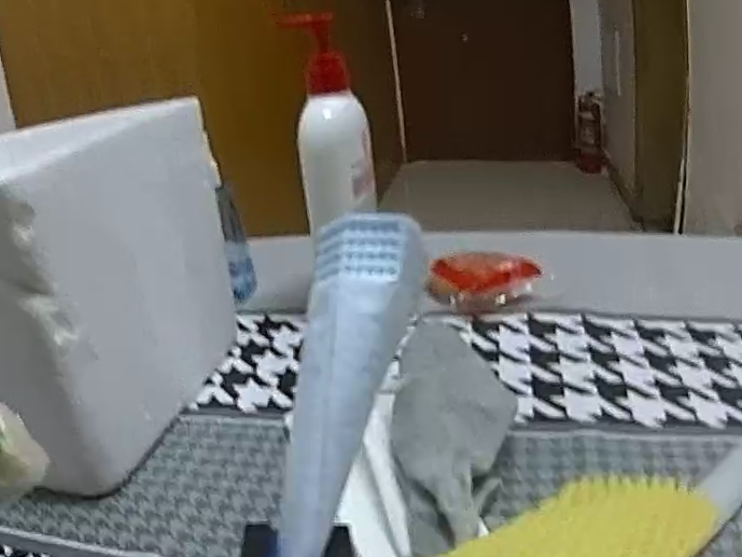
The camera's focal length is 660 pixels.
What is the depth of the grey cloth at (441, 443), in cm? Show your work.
Physical size ≈ 4.6 cm
Edges: (390, 435), (497, 452)
Size in pixels = √((497 - 390)² + (452 - 435)²) = 108 px
Depth = focal length × physical size / size in pixels = 660 × 4.6 / 108 = 28.1 cm
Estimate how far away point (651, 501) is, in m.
0.212
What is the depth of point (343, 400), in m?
0.112
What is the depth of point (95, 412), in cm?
29.2
